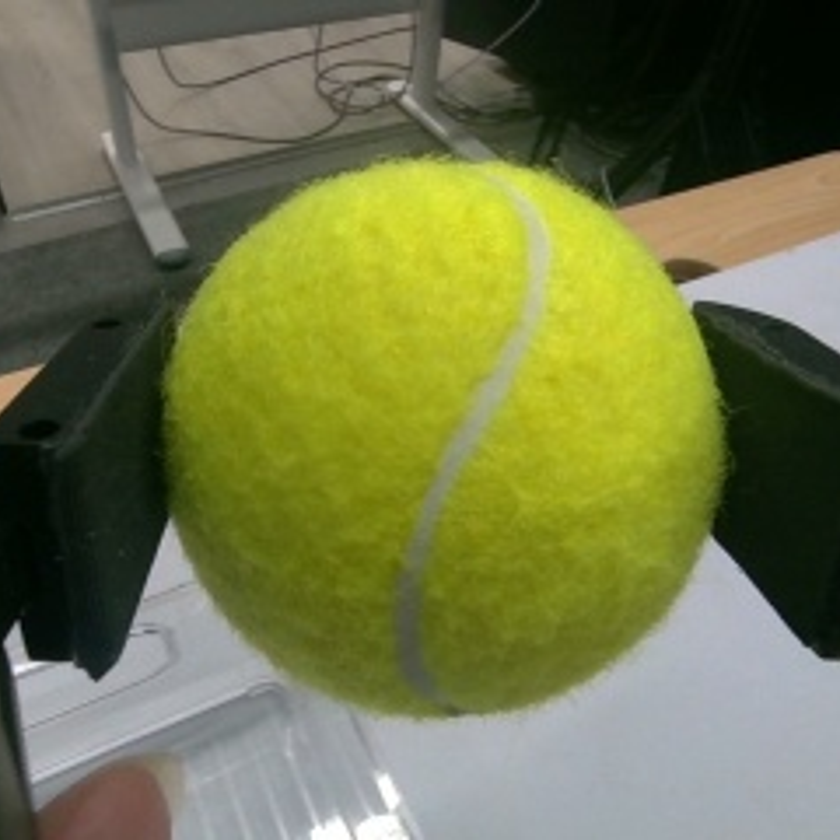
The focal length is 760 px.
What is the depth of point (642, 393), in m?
0.08
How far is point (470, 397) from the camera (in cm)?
7.7
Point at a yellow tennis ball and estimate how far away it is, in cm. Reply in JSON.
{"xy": [446, 411], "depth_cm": 7.7}
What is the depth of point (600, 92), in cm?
181.8
